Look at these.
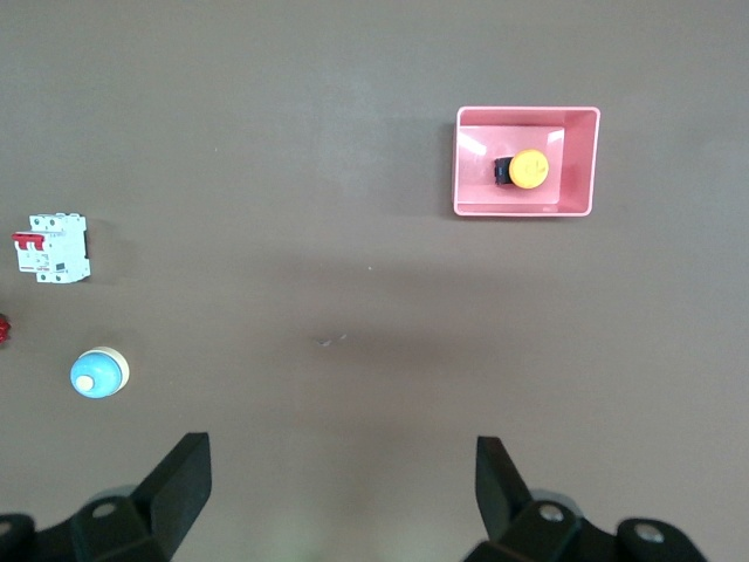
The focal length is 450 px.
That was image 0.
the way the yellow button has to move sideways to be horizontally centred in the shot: left.
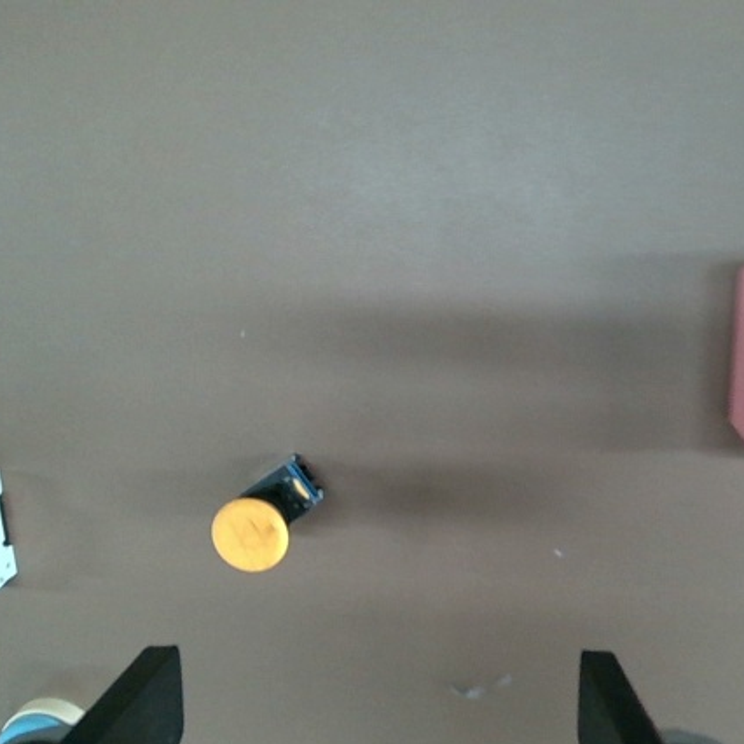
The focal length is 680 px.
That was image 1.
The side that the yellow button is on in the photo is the left.
